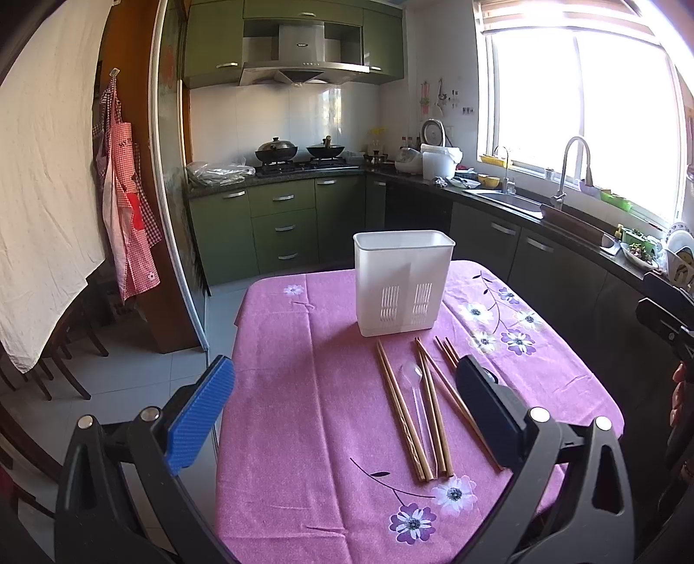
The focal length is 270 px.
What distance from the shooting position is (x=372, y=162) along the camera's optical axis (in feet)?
6.772

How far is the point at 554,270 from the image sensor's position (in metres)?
0.757

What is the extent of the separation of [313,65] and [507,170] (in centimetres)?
146.6

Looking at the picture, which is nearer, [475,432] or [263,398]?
[475,432]

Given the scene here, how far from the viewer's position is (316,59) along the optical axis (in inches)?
57.43

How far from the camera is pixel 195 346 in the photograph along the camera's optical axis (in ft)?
4.387

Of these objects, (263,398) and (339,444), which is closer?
(339,444)

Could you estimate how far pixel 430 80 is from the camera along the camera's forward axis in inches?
62.06

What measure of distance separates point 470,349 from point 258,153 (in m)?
1.872

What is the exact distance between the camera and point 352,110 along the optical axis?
209.9 cm

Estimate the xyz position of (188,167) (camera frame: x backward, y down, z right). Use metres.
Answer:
(-1.441, -0.781, -1.042)

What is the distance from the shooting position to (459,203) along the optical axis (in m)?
1.144

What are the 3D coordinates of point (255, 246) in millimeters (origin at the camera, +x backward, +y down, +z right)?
(-1805, -271, -626)

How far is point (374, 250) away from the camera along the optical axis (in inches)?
13.60

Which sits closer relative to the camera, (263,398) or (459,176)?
(263,398)

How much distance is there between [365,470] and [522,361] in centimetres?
30.6

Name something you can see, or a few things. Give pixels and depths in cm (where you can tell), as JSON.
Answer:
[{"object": "clear plastic spoon", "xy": [414, 382]}, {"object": "apron", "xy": [128, 208], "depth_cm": 80.5}, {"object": "purple flowered tablecloth", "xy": [312, 411], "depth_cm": 30.8}, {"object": "white slotted utensil holder", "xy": [403, 284], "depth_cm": 38.1}]

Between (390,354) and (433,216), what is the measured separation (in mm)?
1130
